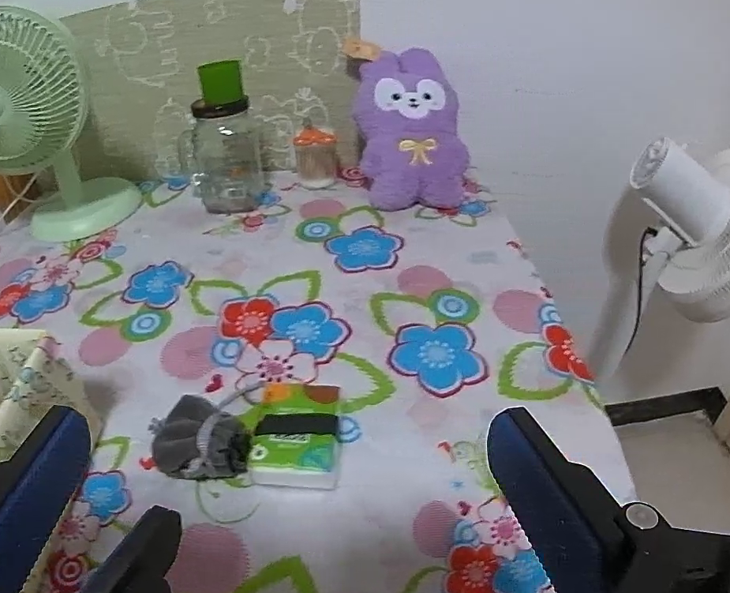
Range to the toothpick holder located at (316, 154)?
613 millimetres

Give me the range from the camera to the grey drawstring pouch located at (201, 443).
272 millimetres

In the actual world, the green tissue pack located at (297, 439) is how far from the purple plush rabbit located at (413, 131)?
404 millimetres

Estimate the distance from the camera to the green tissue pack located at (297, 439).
291 millimetres

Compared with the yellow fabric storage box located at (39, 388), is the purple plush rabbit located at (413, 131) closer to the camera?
no

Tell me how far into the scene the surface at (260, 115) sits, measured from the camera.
657 millimetres

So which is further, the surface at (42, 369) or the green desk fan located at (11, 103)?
the green desk fan located at (11, 103)

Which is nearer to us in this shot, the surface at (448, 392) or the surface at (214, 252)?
the surface at (448, 392)

